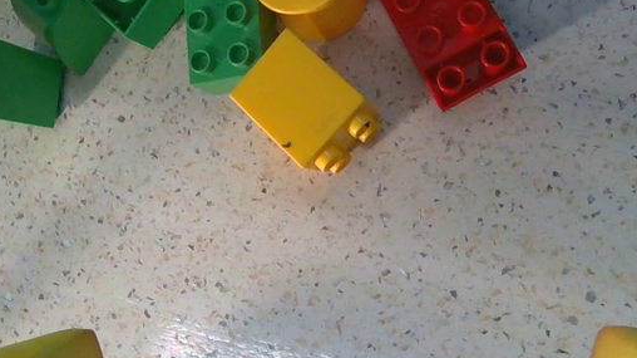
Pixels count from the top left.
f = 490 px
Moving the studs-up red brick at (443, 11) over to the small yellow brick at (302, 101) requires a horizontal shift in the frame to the left.
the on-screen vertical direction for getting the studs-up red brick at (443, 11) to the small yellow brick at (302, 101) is down
